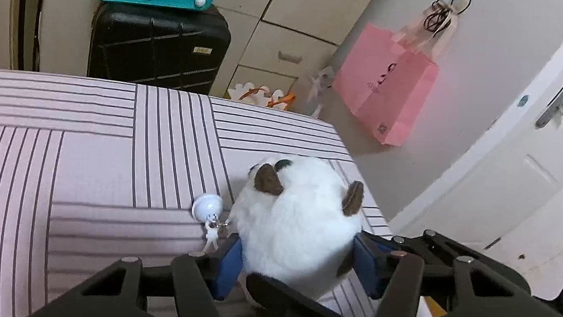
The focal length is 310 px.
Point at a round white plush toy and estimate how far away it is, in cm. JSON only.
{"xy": [295, 216], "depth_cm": 13.9}
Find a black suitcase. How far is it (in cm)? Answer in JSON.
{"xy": [172, 48], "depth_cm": 65.0}
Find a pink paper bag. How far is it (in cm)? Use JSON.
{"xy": [386, 77], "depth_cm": 82.3}
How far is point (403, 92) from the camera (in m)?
0.755
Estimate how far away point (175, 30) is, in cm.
62.0
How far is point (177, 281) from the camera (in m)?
0.083
